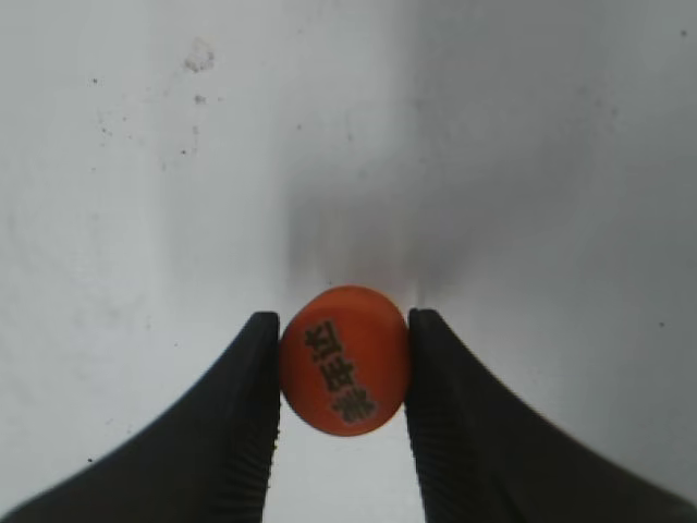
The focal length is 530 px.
Q: What's the small orange cap's width? (in cm) A rough figure will do.
A: 3cm
Q: what is distance of the small orange cap to the camera
a) 5cm b) 11cm
A: b
